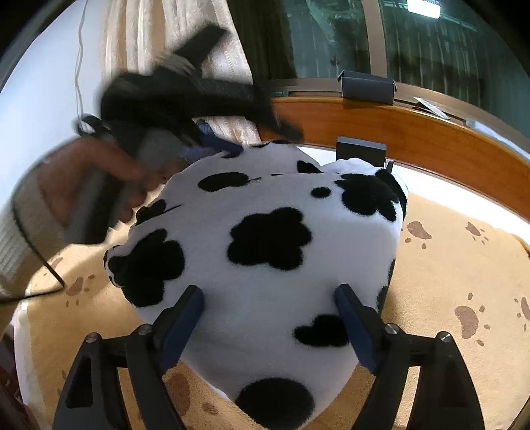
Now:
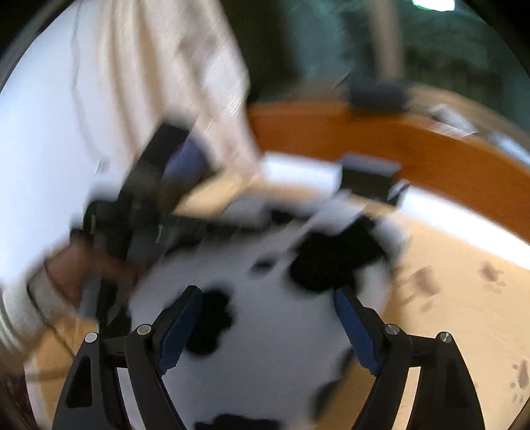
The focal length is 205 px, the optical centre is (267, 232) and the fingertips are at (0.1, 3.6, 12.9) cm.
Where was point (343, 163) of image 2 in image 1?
[338, 142]
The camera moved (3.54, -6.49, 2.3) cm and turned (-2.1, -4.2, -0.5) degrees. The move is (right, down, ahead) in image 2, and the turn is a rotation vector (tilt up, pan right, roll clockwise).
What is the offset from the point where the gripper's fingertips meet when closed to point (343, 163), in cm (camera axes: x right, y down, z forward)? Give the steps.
Match in image 1: (338, 142)
Lens distortion: too large to triangulate
Depth ~ 30.3 cm
Right of the camera ~ 12.2 cm
Down from the camera ~ -11.3 cm
Offset = (right, down, depth) - fingertips = (12.2, -11.3, 30.3) - (0.1, 3.6, 12.9) = (12.1, -14.9, 17.4) cm
If I closed now, would that point be between the fingertips? no
